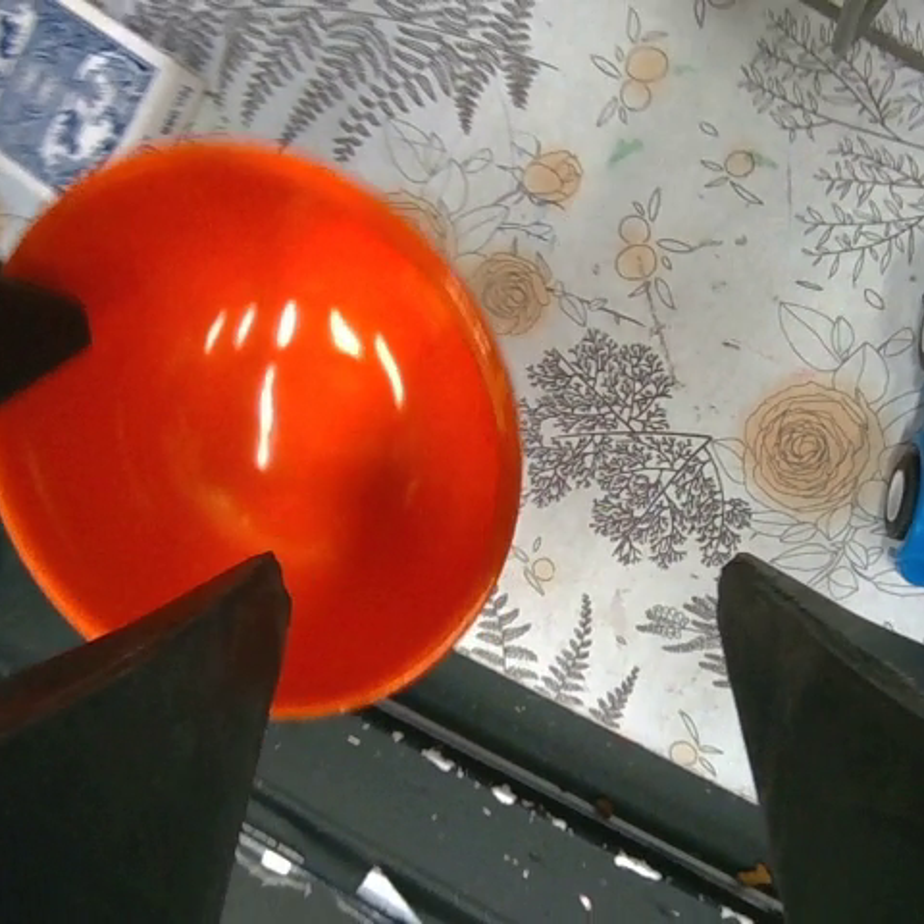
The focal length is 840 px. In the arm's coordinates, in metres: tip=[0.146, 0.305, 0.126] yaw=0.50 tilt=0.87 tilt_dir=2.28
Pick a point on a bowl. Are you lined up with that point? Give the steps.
Bowl: pixel (278, 409)
Going straight down, the gripper lands at: (504, 571)
Error right in the picture ≈ -0.059 m
Error up in the picture ≈ 0.032 m
Picture right, in the arm's axes = (cos(yaw), sin(yaw)) = (cos(0.50), sin(0.50)) = (0.878, 0.479)
Picture up, in the arm's axes = (-sin(yaw), cos(yaw)) = (-0.479, 0.878)
Move = error right × picture right + error up × picture up = -0.059 × (0.878, 0.479) + 0.032 × (-0.479, 0.878) = (-0.067, 0.000) m
Target = tip + move = (0.146, 0.305) + (-0.067, 0.000) = (0.079, 0.305) m
Length of the move = √((-0.067)² + 0.000²) = 0.067 m
Lined up (within 0.02 m)? 0.067 ≥ 0.02, so no
